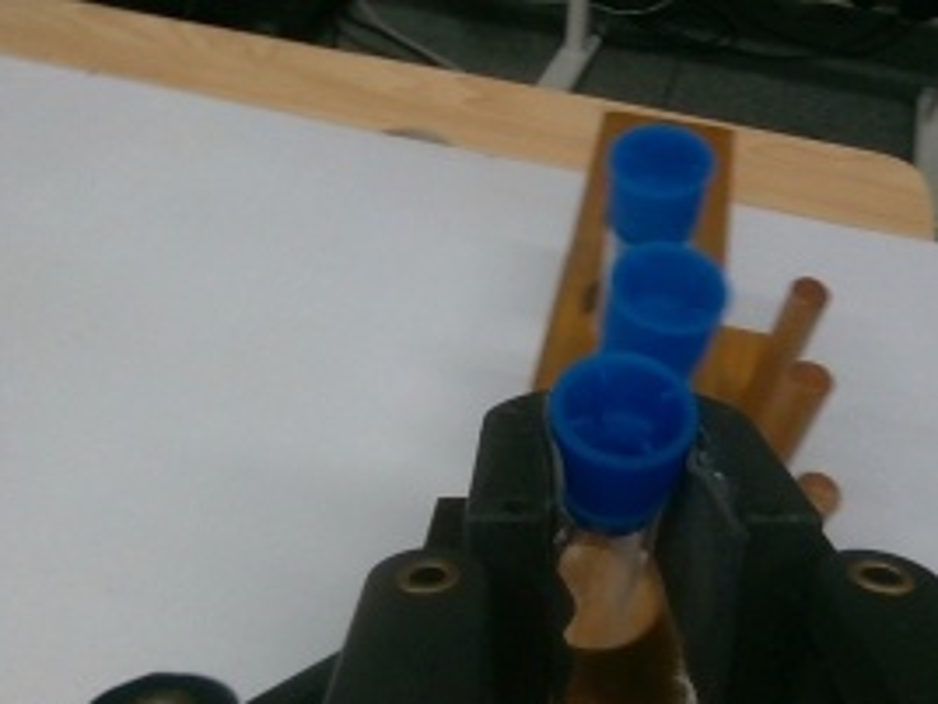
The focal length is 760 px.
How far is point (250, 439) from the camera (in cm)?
23.4
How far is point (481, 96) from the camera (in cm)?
40.0
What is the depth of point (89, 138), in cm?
32.8
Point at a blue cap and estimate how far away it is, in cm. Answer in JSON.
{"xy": [624, 418], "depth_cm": 8.5}
